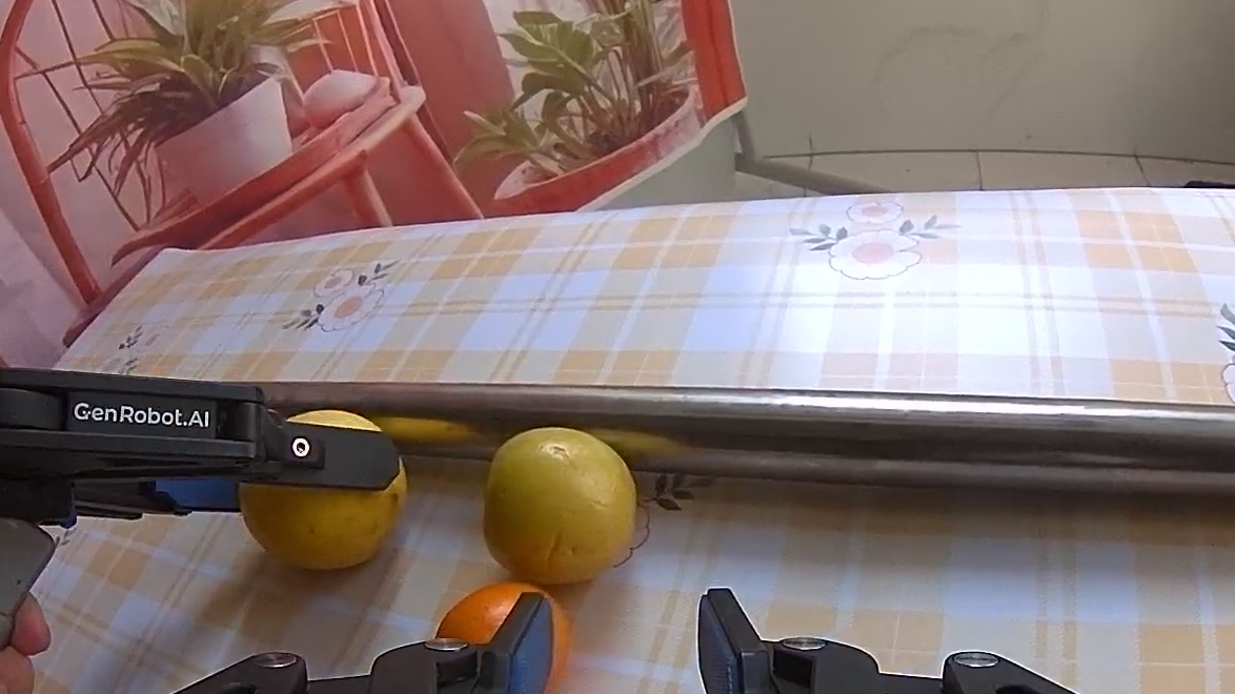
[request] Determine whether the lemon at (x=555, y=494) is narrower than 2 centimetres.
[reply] no
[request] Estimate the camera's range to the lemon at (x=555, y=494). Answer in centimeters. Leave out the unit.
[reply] 21.4
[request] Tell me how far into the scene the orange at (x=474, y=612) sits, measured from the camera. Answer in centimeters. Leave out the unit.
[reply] 19.7
